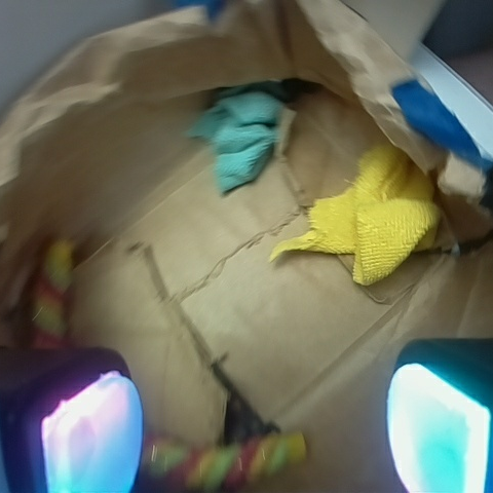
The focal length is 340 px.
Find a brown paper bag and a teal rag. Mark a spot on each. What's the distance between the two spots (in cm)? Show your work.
Brown paper bag: pixel (90, 163), depth ≈ 19.9 cm
Teal rag: pixel (239, 125), depth ≈ 21.4 cm
Difference in the image plane ≈ 9.3 cm
Depth difference = 21.4 − 19.9 = 1.5 cm
Total distance = √(difference in the image plane² + depth difference²) = √(9.3² + 1.5²) = 9.4 cm
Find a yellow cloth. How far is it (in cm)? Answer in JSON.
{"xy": [383, 220], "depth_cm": 16.7}
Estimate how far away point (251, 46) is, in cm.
16.7
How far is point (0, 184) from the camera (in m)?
0.121
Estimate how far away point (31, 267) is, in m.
0.200
